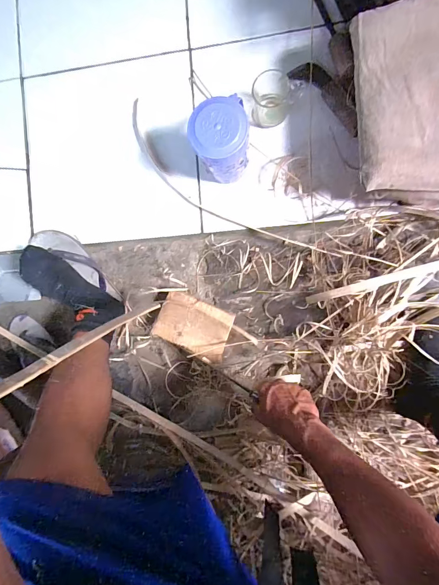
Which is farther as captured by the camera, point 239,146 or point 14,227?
point 14,227

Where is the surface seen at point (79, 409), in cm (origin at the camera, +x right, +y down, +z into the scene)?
(-21.7, 18.2, 51.3)

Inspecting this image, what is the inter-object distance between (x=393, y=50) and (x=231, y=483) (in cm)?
86.8

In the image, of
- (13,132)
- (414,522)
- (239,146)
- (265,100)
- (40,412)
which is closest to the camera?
(414,522)

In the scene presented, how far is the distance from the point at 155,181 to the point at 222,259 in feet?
0.818

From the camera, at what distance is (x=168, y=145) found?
0.733 metres

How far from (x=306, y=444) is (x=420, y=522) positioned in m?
0.142

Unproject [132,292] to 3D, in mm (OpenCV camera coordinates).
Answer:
(-198, 1, 755)

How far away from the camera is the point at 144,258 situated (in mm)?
774

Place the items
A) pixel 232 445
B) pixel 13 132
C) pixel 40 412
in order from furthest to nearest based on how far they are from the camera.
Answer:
pixel 13 132 → pixel 232 445 → pixel 40 412

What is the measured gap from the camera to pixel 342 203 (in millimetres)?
661

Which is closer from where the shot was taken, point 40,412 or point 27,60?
point 40,412

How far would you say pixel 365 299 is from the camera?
2.210ft

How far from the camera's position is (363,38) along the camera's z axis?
1.690ft

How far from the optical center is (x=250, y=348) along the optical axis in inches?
30.18

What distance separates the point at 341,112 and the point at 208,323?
50.1 cm

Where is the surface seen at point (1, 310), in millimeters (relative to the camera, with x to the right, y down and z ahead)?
(-533, 45, 810)

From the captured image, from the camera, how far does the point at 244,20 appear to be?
679mm

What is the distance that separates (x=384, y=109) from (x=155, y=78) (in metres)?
0.472

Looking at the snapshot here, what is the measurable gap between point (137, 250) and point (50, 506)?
1.725ft

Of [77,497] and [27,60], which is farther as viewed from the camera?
[27,60]

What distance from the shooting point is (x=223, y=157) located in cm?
55.4

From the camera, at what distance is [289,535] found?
70.4cm
